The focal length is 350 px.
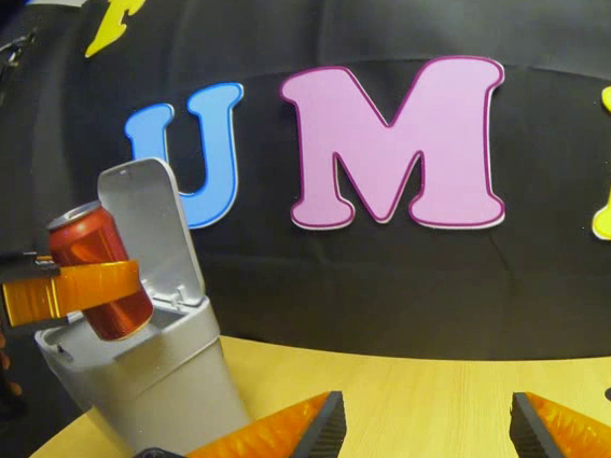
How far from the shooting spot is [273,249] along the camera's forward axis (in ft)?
2.273

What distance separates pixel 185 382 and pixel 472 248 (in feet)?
1.647

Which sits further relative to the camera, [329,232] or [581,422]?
[329,232]

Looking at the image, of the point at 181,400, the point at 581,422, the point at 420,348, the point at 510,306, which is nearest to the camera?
the point at 581,422

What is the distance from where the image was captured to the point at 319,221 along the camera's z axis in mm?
630

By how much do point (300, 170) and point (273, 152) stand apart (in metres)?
0.069

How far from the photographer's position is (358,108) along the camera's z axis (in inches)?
21.49

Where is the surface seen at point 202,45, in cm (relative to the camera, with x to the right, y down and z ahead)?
(-26.3, -44.3, 62.2)

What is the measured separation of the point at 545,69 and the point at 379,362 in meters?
0.734

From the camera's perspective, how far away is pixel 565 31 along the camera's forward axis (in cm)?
37.1

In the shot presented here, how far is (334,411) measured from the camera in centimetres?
12.3

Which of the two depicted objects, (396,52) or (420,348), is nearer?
(396,52)

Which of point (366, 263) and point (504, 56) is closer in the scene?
point (504, 56)

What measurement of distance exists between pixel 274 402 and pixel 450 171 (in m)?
0.579

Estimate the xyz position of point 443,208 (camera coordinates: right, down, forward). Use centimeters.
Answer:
(22.6, -4.2, 53.4)

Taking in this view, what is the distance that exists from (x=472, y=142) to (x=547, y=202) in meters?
0.172

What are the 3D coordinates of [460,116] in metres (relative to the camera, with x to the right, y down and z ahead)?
(0.233, -0.213, 0.485)

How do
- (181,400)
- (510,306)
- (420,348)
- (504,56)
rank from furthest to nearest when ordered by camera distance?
(420,348) → (510,306) → (504,56) → (181,400)

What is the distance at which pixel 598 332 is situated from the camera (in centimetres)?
47.5

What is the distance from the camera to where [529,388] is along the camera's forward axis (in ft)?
1.580

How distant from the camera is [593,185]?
41.9 centimetres

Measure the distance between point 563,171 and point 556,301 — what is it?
28.3cm

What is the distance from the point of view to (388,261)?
0.606 metres
